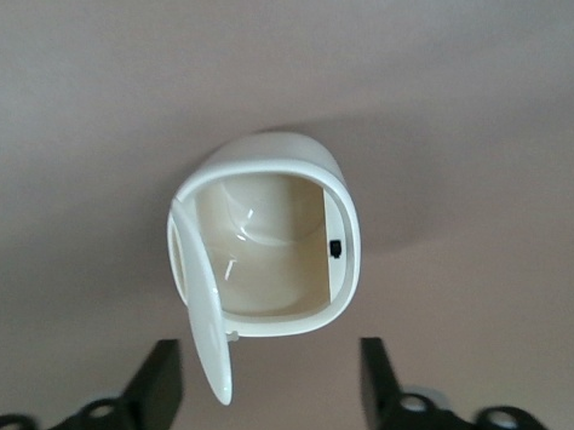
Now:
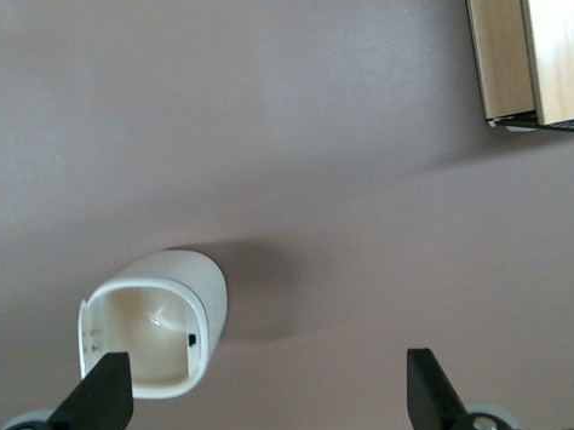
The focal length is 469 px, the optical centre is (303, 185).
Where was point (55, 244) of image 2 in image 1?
[88, 139]
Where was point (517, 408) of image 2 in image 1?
out of view
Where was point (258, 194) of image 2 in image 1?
[381, 41]
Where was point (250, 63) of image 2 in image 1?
out of view
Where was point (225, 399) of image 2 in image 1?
[337, 326]
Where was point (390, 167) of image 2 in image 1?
out of view
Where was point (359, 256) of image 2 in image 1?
[521, 122]
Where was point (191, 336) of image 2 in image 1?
[335, 242]
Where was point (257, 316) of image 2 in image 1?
[379, 217]
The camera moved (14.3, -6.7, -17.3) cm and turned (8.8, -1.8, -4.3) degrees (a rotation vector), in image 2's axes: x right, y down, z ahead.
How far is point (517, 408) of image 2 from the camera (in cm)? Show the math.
Match in image 1: out of view, so can't triangulate
Depth by eye ~ 61.2 cm
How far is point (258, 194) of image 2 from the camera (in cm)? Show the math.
Match in image 1: (381, 41)
Lens distortion: small
Without the rotation = (381, 41) rotated by (-8.8, 1.8, 4.3) degrees = (401, 123)
Shift in x = 401 - 258 = 143 px
Pixels from centre = 401 - 303 = 98 px
Depth = (focal length * move right - pixels from centre * move ahead) / shift = (469 * 14.3 - 98 * (-17.3)) / 143 = (6706.7 - (-1695.4)) / 143 = 8402.1 / 143 = 58.8 cm
